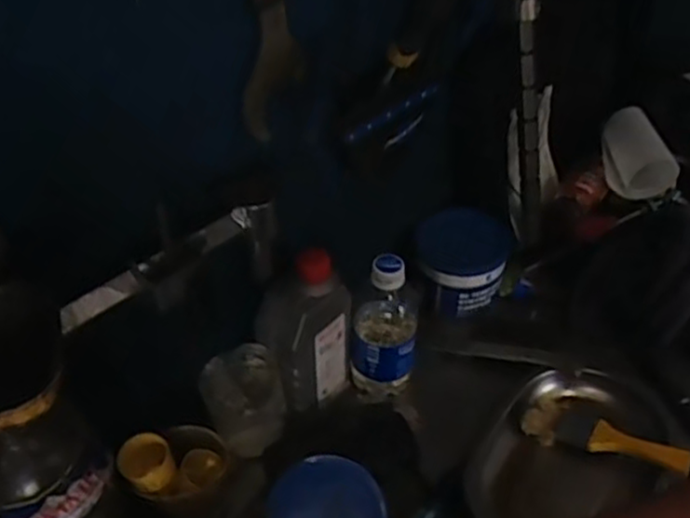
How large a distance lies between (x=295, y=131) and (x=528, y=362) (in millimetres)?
355

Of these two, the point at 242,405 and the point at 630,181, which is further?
the point at 630,181

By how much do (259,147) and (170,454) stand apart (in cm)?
25.4

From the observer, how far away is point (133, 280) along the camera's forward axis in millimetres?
498

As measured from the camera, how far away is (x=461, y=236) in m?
0.78

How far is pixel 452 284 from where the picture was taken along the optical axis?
2.488 feet

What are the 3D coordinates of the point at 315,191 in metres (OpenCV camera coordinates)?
(-0.025, -0.057, 0.607)

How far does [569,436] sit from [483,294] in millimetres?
174

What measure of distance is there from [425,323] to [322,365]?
0.16m

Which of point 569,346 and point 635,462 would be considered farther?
point 569,346

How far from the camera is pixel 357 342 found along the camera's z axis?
2.237 feet

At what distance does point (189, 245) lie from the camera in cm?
51.0

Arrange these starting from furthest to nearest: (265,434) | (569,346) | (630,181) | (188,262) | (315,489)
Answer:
(630,181) > (569,346) > (265,434) > (315,489) > (188,262)

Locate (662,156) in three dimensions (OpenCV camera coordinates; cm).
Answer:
(38.1, -12.2, 85.8)

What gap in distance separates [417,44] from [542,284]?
328 millimetres

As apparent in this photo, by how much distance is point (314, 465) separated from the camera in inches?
24.31

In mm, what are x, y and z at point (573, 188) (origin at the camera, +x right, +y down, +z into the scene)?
(270, -83, 848)

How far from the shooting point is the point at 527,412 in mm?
705

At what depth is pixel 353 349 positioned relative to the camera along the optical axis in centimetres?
69.0

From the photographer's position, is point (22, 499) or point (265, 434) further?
point (265, 434)

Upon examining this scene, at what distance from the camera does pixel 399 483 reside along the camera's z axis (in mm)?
642

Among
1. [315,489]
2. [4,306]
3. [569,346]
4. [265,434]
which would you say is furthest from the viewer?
[569,346]

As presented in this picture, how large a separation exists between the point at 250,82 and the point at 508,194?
14.52 inches
